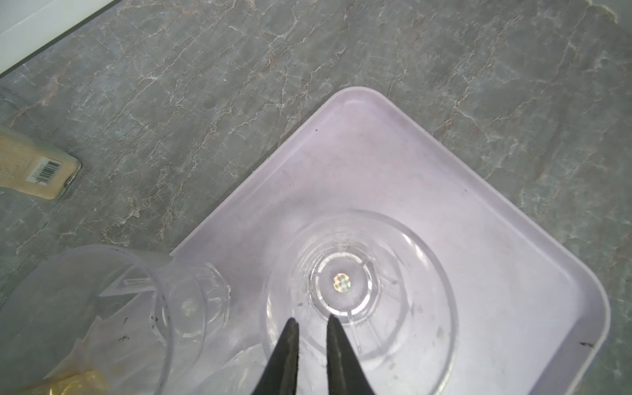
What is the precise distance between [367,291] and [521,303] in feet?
0.395

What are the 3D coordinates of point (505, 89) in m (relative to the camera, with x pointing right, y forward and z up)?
(0.188, 0.217, 0.103)

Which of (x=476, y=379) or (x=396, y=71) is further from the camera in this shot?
(x=396, y=71)

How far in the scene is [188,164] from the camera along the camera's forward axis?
21.3cm

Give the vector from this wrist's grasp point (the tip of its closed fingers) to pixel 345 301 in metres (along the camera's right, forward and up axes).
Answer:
(0.026, 0.084, -0.025)

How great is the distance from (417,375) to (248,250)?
16.0cm

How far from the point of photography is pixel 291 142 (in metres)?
0.204

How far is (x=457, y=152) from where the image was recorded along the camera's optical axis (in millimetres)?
206

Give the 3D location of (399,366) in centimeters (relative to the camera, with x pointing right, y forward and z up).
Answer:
(6.5, 16.8, -11.8)

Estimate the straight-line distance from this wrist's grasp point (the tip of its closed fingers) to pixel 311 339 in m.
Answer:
0.095

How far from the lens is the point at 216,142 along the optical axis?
8.54 inches

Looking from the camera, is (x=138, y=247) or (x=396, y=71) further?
(x=396, y=71)

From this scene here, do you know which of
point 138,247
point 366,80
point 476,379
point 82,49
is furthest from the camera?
point 82,49

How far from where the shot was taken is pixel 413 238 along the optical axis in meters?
0.187

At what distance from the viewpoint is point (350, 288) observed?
0.180m

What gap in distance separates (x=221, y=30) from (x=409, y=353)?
1.133ft

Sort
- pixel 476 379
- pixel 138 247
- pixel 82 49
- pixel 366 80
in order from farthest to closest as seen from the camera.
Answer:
1. pixel 82 49
2. pixel 366 80
3. pixel 138 247
4. pixel 476 379

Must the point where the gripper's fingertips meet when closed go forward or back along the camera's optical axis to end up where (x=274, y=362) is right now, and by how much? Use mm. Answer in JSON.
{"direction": "back", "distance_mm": 26}

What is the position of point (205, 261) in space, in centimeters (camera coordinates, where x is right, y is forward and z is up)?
(-9.4, 19.0, -4.9)

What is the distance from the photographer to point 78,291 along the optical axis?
12.0 centimetres

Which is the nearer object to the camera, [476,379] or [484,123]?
[476,379]

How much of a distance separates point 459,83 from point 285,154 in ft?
0.609

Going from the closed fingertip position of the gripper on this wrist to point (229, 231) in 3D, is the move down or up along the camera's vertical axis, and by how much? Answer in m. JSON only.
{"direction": "up", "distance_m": 0.025}

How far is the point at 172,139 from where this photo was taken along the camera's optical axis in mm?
219

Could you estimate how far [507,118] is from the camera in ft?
0.692

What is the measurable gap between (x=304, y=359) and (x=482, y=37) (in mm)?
336

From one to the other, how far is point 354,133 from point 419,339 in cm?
17.0
